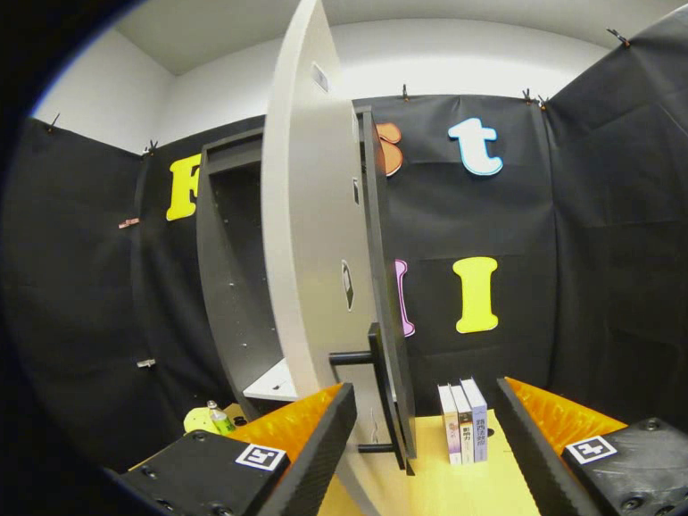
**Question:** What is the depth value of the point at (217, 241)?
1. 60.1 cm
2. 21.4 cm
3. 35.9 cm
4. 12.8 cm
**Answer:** 1

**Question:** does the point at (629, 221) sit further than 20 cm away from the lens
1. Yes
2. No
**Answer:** 1

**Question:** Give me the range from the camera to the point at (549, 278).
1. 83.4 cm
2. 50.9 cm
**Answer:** 1

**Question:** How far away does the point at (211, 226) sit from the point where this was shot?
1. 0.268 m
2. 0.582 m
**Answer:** 2

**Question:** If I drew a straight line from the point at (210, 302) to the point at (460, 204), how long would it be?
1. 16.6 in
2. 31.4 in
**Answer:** 2

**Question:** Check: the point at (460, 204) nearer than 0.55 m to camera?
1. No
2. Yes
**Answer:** 1

